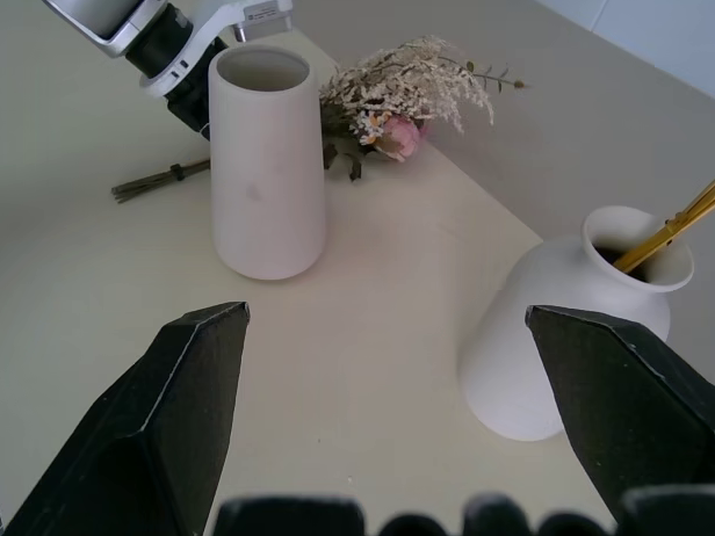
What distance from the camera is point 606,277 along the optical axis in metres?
0.19

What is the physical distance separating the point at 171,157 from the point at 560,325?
0.38 m

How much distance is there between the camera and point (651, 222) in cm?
20.6

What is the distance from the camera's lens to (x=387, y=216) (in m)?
0.39

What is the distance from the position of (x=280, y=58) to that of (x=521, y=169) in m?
0.29

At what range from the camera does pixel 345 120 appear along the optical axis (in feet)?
1.26

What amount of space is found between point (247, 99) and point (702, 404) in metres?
0.22

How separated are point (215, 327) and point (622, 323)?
7.2 cm

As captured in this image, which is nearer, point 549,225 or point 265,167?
point 265,167

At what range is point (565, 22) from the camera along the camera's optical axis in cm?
70.5

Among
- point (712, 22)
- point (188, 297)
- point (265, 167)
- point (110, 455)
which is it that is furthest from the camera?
point (712, 22)

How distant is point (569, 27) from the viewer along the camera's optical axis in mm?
694

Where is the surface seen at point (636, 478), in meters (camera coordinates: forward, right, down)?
(0.070, 0.043, 0.033)

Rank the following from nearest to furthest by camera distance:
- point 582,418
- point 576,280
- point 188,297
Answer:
point 582,418
point 576,280
point 188,297

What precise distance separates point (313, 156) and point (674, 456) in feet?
0.79

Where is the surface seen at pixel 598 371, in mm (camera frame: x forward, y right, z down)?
(79, 42, 18)

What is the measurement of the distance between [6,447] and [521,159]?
0.47 metres

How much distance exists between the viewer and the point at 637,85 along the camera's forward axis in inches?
23.97

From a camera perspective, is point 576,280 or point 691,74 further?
point 691,74

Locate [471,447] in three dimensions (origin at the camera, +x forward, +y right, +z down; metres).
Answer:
(0.279, 0.070, 0.110)

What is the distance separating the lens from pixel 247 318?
0.11 m

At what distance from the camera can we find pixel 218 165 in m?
0.27
